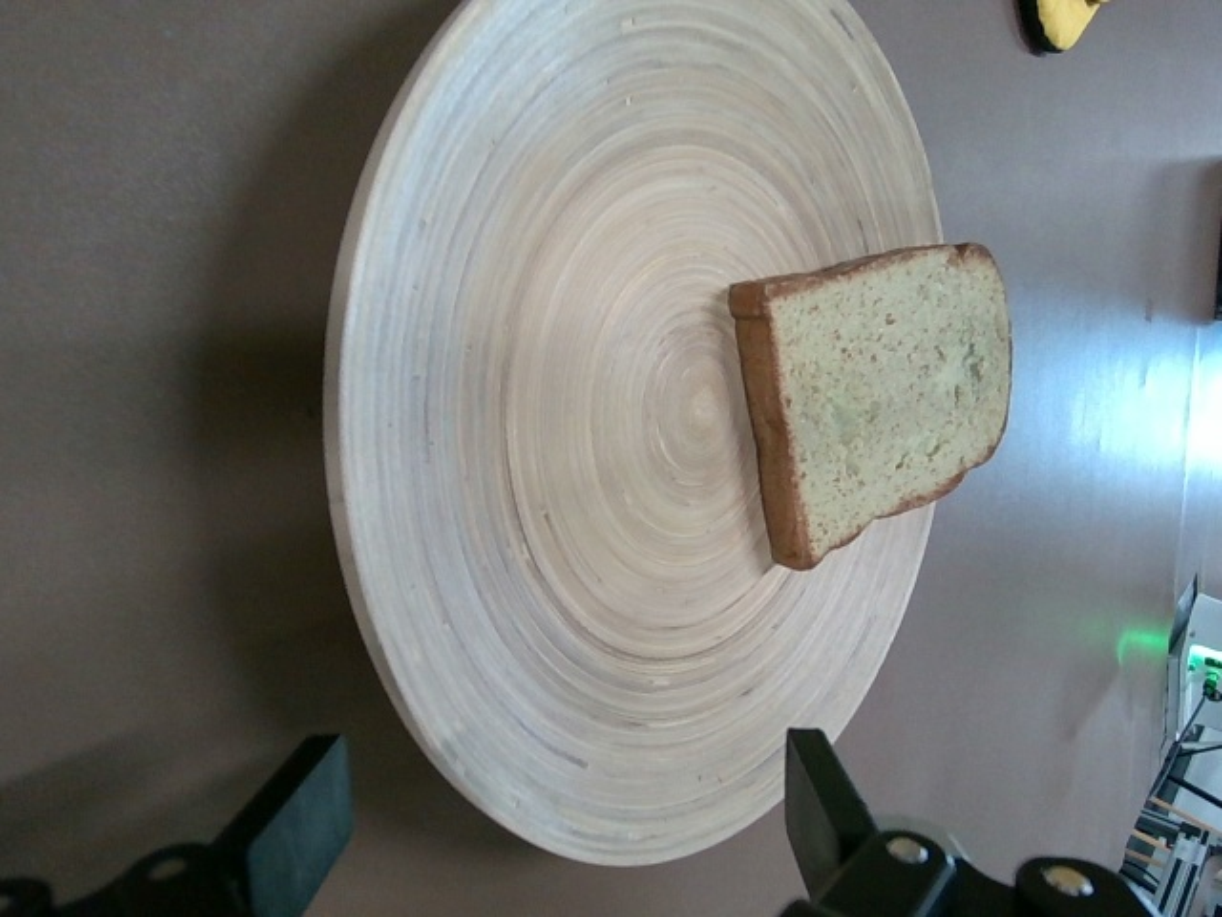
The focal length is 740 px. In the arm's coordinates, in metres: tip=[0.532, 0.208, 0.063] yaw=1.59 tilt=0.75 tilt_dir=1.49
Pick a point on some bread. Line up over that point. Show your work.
Bread: pixel (875, 358)
Where the gripper would land: (486, 696)
Gap right in the image ≈ 0.186 m
Gap up in the image ≈ 0.081 m
Image right, in the arm's axes = (cos(yaw), sin(yaw)) = (cos(1.59), sin(1.59)) = (-0.019, 1.000)
Image up, in the arm's axes = (-sin(yaw), cos(yaw)) = (-1.000, -0.019)
Move = gap right * image right + gap up * image up = 0.186 * (-0.019, 1.000) + 0.081 * (-1.000, -0.019) = (-0.085, 0.184) m
New position = tip + move = (0.532, 0.208) + (-0.085, 0.184) = (0.447, 0.392) m
Length of the move = sqrt((-0.085)^2 + 0.184^2) = 0.203 m
Lined up before moving (within 0.02 m)? 0.203 >= 0.02, so no
